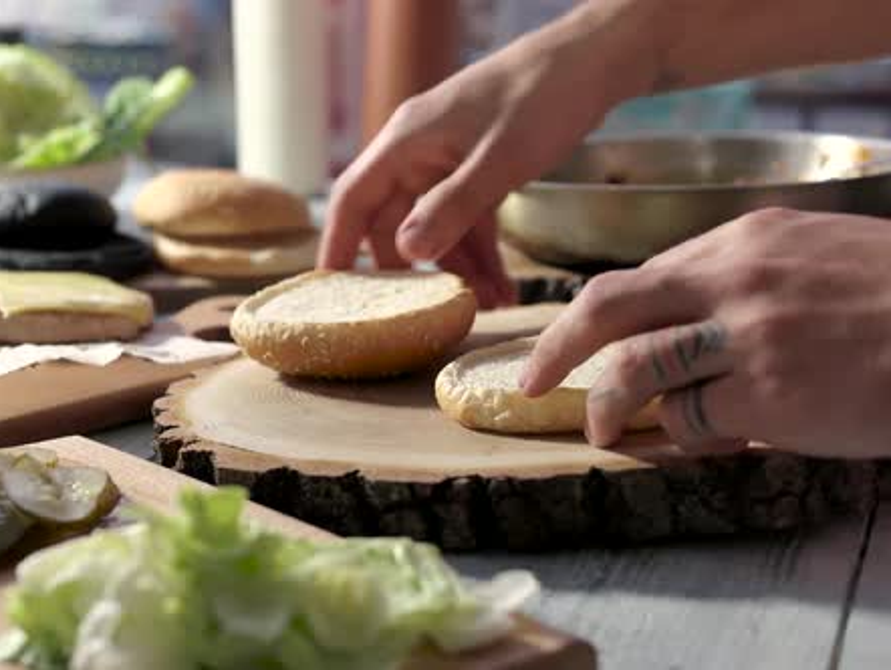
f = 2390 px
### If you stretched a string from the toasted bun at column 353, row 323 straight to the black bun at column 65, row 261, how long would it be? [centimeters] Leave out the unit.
29.6

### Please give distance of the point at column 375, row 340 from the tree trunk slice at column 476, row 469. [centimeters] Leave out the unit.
13.6

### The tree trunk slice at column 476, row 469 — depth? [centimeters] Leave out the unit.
98.4

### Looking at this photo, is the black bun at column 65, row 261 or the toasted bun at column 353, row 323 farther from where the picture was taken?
black bun

